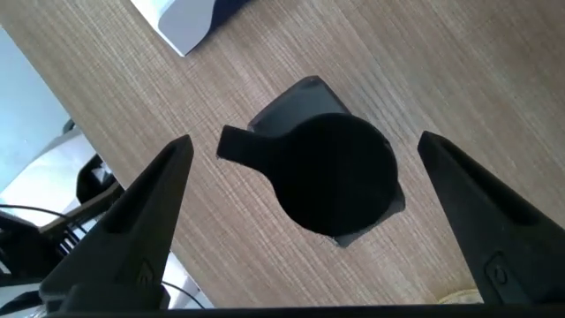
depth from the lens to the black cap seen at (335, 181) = 7.2 centimeters.
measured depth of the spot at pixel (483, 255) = 8.1 centimeters.
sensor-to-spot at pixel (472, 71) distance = 19.7 centimeters.
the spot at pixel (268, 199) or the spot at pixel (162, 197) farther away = The spot at pixel (268, 199).
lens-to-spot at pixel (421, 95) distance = 20.0 centimeters.
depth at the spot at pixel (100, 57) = 21.9 centimeters.
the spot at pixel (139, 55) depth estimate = 21.6 centimeters.
